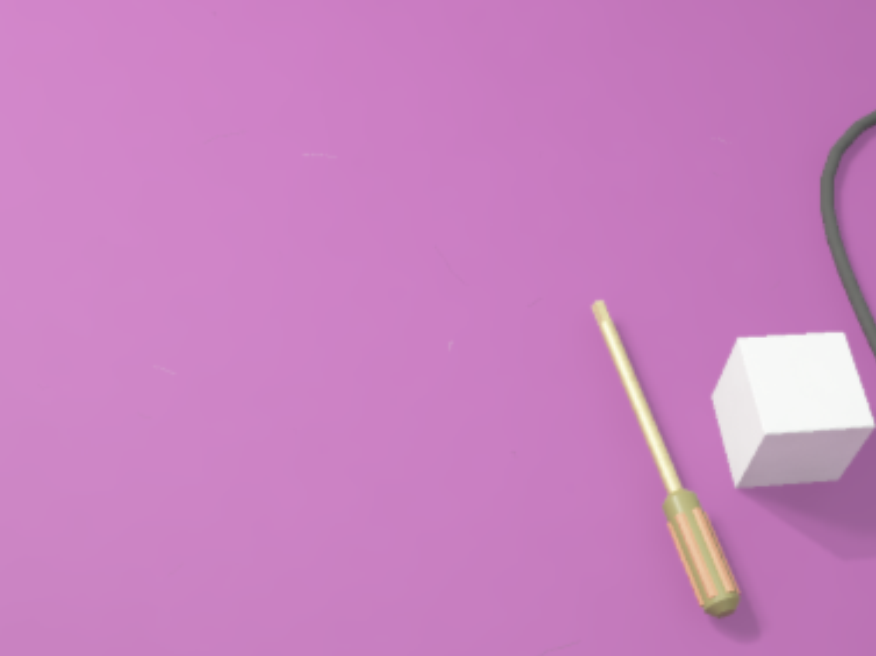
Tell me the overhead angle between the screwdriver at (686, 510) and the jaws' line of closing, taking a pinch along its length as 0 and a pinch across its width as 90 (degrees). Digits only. 74
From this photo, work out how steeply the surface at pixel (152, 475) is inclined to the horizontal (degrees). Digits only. 0
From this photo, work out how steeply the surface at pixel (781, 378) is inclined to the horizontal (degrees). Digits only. 0
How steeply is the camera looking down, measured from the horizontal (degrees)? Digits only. 54
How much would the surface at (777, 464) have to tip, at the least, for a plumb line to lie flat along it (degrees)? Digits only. 0
